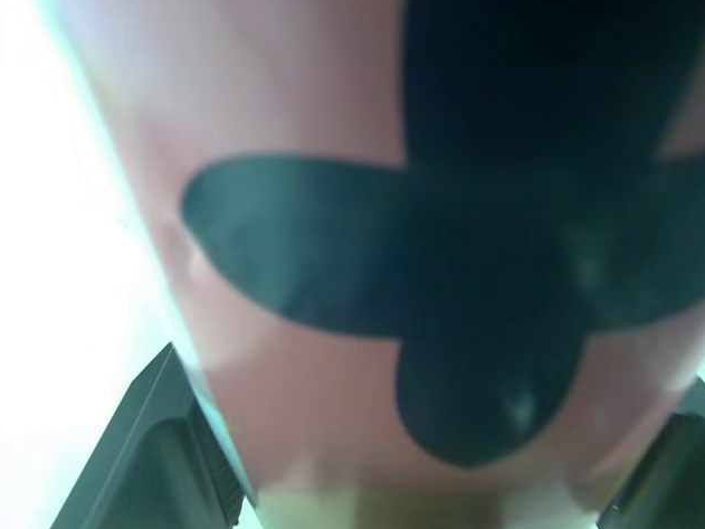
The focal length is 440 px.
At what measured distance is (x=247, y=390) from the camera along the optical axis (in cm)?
7.6

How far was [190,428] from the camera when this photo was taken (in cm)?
7.2

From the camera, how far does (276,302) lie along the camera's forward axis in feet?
0.205

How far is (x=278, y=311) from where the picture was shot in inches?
2.51

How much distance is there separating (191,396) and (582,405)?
2.66 inches

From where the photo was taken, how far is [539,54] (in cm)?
3.9

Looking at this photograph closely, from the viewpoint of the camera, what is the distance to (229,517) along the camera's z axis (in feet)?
0.265

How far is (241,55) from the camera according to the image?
4.5cm

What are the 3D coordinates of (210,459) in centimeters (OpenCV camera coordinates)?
(-2.4, 3.2, 7.2)

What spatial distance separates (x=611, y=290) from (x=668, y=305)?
0.040 feet

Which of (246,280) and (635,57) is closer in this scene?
(635,57)

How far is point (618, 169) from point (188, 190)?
0.050m

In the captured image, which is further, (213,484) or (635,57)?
(213,484)

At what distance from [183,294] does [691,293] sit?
0.074 metres

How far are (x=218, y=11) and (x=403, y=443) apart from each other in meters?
0.069

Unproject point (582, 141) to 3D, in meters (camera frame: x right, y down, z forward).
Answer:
(0.023, -0.013, 0.044)

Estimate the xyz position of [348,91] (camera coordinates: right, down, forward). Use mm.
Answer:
(-1, -18, 46)

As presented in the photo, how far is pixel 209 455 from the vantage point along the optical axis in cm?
7.2

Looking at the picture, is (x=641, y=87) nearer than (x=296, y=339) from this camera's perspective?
Yes

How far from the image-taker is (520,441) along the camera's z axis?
76mm

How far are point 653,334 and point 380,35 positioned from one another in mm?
63
